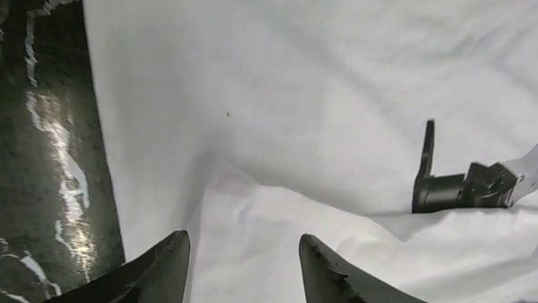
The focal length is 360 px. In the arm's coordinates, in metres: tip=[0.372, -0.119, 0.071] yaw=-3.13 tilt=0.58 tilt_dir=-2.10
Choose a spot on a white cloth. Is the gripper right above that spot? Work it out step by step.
White cloth: pixel (306, 80)
Going straight down, the gripper lands at: (209, 191)
Offset right in the image ≈ 0.057 m
Offset up in the image ≈ 0.061 m
Image right, in the arm's axes = (cos(yaw), sin(yaw)) = (cos(-3.13), sin(-3.13)) = (-1.000, -0.012)
Image up, in the arm's axes = (-sin(yaw), cos(yaw)) = (0.012, -1.000)
Move = offset right × image right + offset up × image up = 0.057 × (-1.000, -0.012) + 0.061 × (0.012, -1.000) = (-0.056, -0.062) m
New position = tip + move = (0.372, -0.119) + (-0.056, -0.062) = (0.316, -0.181) m
Distance to move = √((-0.056)² + (-0.062)²) = 0.084 m
Lined up (within 0.02 m)? 0.084 ≥ 0.02, so no
